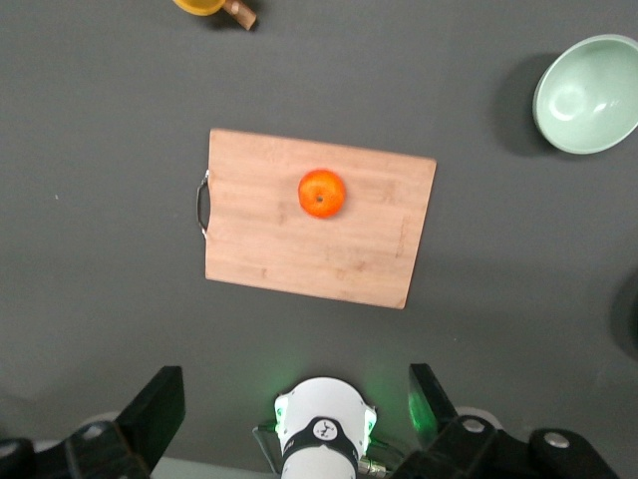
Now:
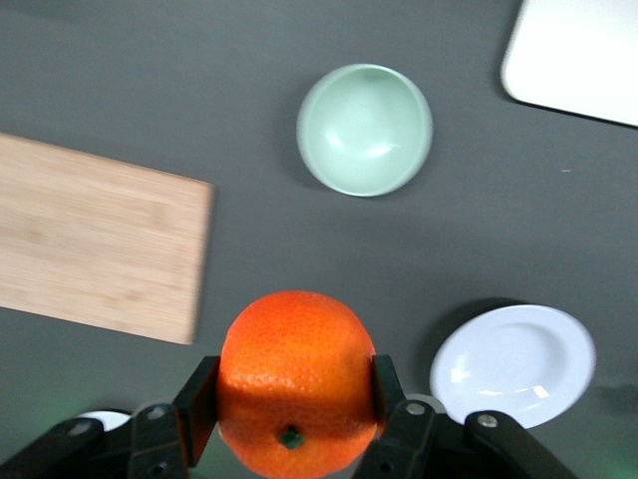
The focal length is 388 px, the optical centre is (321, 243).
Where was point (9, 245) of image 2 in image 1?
[259, 230]
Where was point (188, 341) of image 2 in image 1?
[402, 306]
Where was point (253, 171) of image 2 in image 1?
[472, 146]
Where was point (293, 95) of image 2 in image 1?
[511, 76]
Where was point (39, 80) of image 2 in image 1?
[297, 88]
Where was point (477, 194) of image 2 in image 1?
out of view
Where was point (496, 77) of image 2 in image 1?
out of view
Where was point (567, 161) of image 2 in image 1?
out of view
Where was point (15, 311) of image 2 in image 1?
[253, 289]
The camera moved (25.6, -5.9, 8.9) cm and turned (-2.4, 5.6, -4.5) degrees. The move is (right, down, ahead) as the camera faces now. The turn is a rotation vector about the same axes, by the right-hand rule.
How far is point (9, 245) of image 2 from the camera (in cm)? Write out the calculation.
In image 1: (259, 230)
Lens distortion: small
With the camera's turn undone = (259, 230) rotated by (2.4, -5.6, 4.5) degrees = (221, 207)
Shift in x = 221 - 9 = 212 px
Pixels from centre = 221 - 321 = -100 px
Depth = (focal length · move right - pixels from centre · move ahead) / shift = (388 · 25.6 - (-100) · 8.9) / 212 = (9932.8 - (-890)) / 212 = 10822.8 / 212 = 51.1 cm
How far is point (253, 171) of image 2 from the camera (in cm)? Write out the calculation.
In image 1: (472, 146)
Lens distortion: small
With the camera's turn undone = (472, 146) rotated by (2.4, -5.6, 4.5) degrees = (439, 143)
Shift in x = 439 - 253 = 186 px
Pixels from centre = 439 - 321 = 118 px
Depth = (focal length · move right - pixels from centre · move ahead) / shift = (388 · 25.6 - 118 · 8.9) / 186 = (9932.8 - 1050.2) / 186 = 8882.6 / 186 = 47.8 cm
